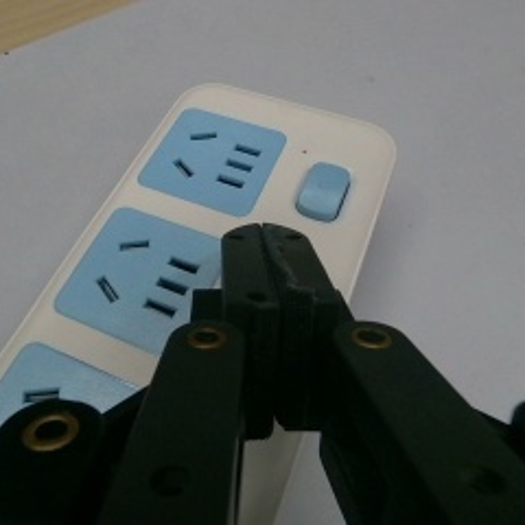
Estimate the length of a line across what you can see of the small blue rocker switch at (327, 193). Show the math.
Actual size ≈ 1.1 cm
Edges: (304, 184), (343, 199)
Size in pixels = √((343 - 304)² + (199 - 184)²) = 42 px
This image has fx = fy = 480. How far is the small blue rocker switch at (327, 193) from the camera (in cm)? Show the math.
Distance = focal length · actual size / size in pixels = 480 · 1.1 / 42 = 12.6 cm
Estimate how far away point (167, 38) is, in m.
0.214
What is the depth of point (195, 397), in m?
0.061
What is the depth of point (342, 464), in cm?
7.3
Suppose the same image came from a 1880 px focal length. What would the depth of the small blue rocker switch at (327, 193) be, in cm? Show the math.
Distance = focal length · actual size / size in pixels = 1880 · 1.1 / 42 = 49.2 cm
